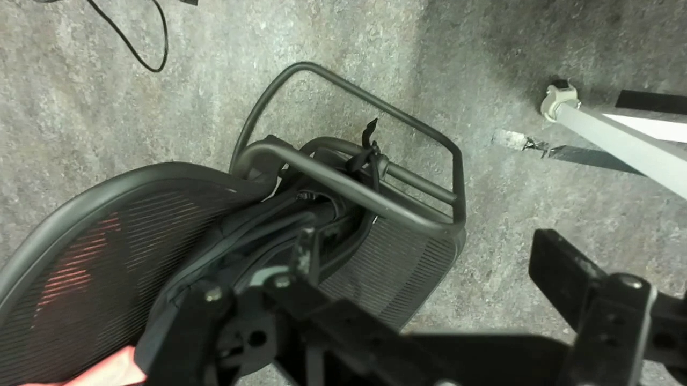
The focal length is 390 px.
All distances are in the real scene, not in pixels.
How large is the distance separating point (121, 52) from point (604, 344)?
1502 mm

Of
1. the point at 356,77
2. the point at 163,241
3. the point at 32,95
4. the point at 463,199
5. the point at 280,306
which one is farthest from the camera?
the point at 32,95

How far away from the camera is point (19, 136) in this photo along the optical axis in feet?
4.698

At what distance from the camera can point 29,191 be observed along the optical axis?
1.527 metres

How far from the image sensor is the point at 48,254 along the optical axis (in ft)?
1.166

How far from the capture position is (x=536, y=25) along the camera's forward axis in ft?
3.687

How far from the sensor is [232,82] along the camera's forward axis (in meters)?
1.273

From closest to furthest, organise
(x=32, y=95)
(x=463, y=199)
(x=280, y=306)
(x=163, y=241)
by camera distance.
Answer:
(x=280, y=306)
(x=163, y=241)
(x=463, y=199)
(x=32, y=95)

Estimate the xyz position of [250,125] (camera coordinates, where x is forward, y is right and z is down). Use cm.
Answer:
(131.8, -31.5, -23.2)

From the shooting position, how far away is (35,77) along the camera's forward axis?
1.333m

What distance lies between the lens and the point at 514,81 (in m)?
1.186

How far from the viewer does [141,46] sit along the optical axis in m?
1.257

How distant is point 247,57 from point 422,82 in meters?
0.554

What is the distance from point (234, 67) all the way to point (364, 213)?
81.2 centimetres

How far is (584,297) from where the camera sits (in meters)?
0.125

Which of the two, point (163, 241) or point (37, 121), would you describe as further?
point (37, 121)

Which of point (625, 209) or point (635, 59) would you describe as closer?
point (635, 59)

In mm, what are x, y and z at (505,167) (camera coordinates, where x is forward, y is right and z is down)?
(1286, 525, -87)

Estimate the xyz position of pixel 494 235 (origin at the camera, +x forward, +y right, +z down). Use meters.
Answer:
(1.376, 0.521, 0.145)

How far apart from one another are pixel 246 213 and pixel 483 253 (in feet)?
3.520

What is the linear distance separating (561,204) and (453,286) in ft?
1.535

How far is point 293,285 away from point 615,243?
1.559 m

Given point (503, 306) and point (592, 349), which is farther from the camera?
point (503, 306)
